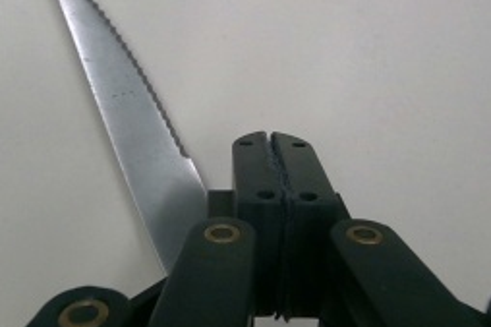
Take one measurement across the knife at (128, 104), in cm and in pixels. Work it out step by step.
True size ≈ 1.7 cm
Opposite edges: (103, 116), (155, 93)
Apparent size = √((155 − 103)² + (116 − 93)²) = 57 px
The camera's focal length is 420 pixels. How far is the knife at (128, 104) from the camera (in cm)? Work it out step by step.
Depth = focal length × true size ÷ apparent size = 420 × 1.7 ÷ 57 = 12.5 cm
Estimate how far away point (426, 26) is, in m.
0.153
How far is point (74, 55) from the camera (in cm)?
13.0
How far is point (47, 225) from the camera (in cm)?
12.1
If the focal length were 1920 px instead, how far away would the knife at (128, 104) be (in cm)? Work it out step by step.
Depth = focal length × true size ÷ apparent size = 1920 × 1.7 ÷ 57 = 57.3 cm
